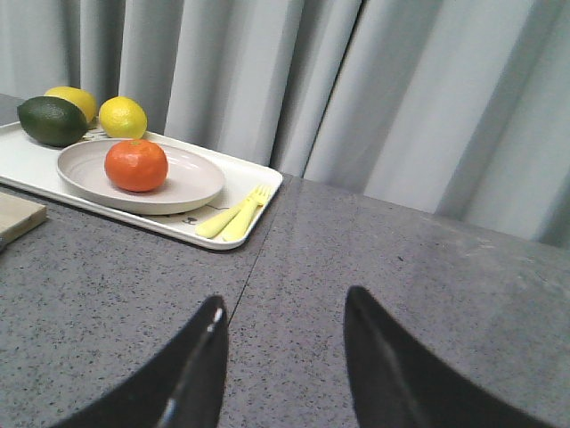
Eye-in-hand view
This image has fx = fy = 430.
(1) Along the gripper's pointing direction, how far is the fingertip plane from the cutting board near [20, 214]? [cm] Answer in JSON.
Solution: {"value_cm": 30.0}
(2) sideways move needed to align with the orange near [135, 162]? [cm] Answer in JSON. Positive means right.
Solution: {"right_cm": -17.4}
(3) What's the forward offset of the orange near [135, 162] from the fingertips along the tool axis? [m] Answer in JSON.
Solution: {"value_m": 0.405}
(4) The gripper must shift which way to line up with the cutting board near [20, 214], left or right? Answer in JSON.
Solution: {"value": "left"}
